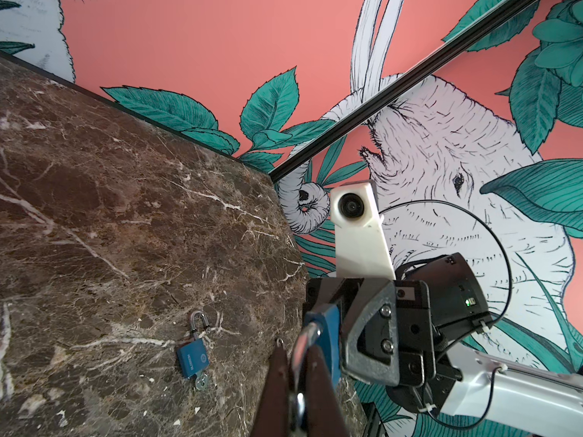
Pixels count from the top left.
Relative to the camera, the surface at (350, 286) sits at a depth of 0.201 meters.
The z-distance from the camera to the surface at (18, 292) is 0.248 meters.
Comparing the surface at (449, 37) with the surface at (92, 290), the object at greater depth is the surface at (449, 37).
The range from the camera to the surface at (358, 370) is 0.143 meters.
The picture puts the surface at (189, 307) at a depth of 0.388 meters.
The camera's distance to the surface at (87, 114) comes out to 0.394 meters.
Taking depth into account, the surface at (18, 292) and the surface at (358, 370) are 0.305 meters apart.
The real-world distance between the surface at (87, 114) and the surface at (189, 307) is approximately 0.307 meters.
